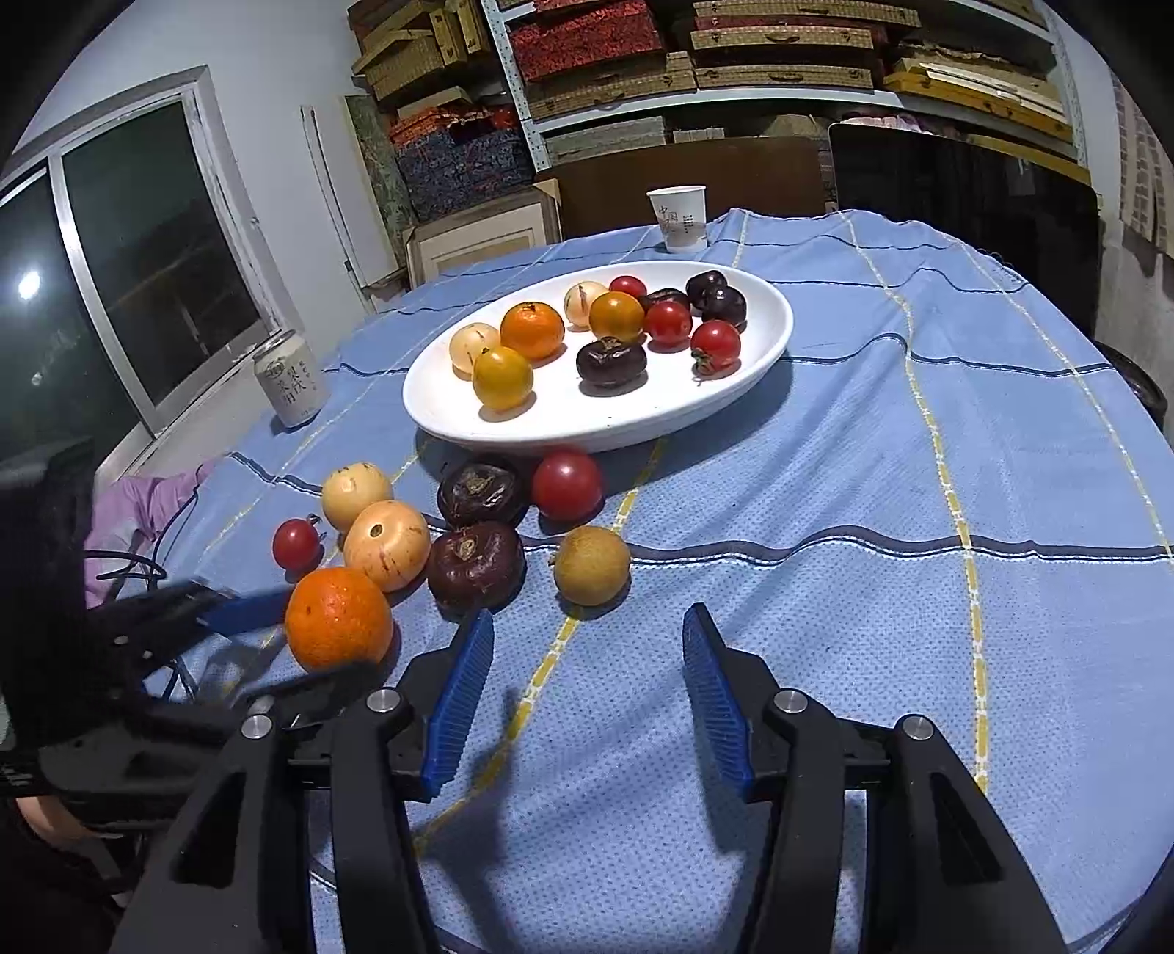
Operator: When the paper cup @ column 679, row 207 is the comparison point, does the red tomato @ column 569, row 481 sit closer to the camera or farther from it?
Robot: closer
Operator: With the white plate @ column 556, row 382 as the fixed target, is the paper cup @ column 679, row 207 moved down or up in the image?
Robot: down
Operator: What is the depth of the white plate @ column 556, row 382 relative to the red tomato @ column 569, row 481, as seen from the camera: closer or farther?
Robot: farther
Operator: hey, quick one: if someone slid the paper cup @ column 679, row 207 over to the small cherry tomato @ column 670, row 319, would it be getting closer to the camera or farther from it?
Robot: closer
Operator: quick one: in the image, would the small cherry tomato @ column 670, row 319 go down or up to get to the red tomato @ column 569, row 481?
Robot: down
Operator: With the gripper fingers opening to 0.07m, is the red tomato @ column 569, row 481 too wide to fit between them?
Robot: no
